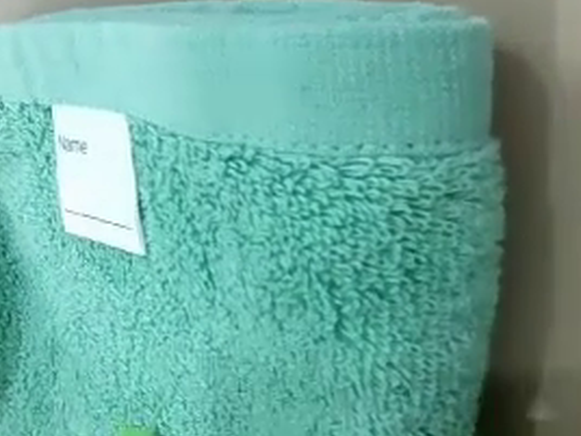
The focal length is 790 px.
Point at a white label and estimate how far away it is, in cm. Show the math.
Pixel: (98, 196)
Opposite edges: (86, 109), (104, 243)
Span in the image = √((104 − 86)² + (243 − 109)²) = 135 px
Actual span ≈ 2.7 cm
Depth = focal length × actual span / span in the image = 790 × 2.7 / 135 = 15.8 cm
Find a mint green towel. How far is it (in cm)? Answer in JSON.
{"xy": [295, 332], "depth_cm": 12.4}
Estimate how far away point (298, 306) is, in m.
0.12
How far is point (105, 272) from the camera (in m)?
0.16
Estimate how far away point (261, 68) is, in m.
0.12
